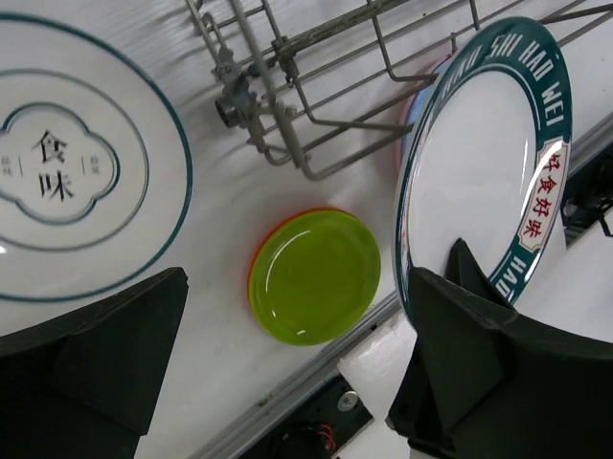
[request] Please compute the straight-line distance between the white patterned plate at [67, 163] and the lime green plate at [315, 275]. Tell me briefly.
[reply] Best guess: 24.6cm.
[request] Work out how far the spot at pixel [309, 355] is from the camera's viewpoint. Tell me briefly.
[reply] 44.5cm from the camera.
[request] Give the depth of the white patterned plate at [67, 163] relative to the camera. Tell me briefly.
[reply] It's about 27.9cm away.
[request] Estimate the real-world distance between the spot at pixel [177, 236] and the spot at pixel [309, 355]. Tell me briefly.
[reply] I'd say 21.4cm.
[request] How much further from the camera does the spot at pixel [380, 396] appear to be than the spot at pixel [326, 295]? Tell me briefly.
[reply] My estimate is 10.0cm.
